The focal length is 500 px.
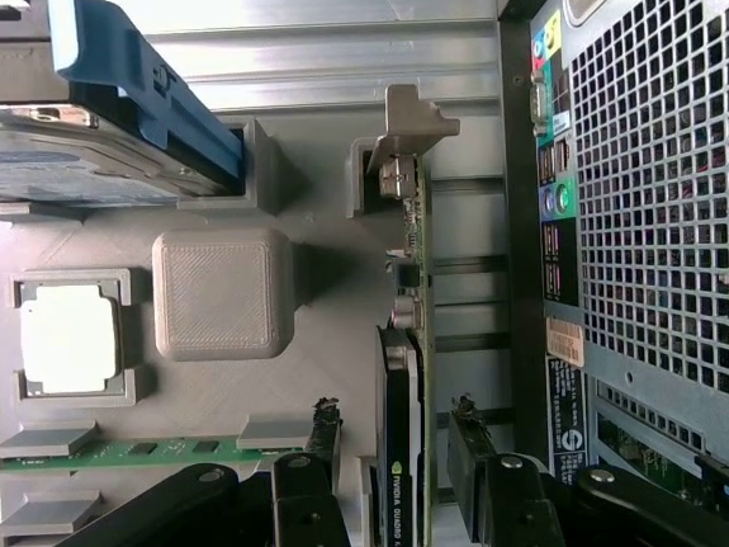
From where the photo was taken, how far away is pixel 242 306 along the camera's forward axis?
0.108 meters

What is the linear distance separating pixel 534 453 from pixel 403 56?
20.8cm

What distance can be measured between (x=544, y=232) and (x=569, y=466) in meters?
0.115

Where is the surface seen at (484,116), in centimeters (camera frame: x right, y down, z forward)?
(6.1, -8.0, 25.2)

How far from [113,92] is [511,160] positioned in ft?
0.585

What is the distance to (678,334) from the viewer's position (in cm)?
13.8

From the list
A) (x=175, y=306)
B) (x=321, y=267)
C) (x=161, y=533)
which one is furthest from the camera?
(x=321, y=267)

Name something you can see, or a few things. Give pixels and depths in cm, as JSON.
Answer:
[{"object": "processor", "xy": [70, 338], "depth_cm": 23.1}, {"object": "open computer case", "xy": [653, 215], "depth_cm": 14.7}, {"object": "blue-labelled hard drive", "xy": [83, 164], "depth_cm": 14.2}, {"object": "green memory stick", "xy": [159, 447], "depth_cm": 24.0}, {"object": "gpu", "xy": [406, 380], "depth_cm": 17.3}]

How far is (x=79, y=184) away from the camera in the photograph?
0.571ft

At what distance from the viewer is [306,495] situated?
0.091m

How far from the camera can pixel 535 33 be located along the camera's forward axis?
0.225 meters

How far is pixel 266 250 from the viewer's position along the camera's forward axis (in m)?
0.108

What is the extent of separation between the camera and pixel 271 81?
0.251 metres

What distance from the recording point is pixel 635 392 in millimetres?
162

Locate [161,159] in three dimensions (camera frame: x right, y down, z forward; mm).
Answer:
(-57, -32, 140)

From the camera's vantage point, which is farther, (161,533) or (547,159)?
(547,159)

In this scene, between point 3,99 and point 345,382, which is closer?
point 3,99

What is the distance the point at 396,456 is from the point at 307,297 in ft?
0.324
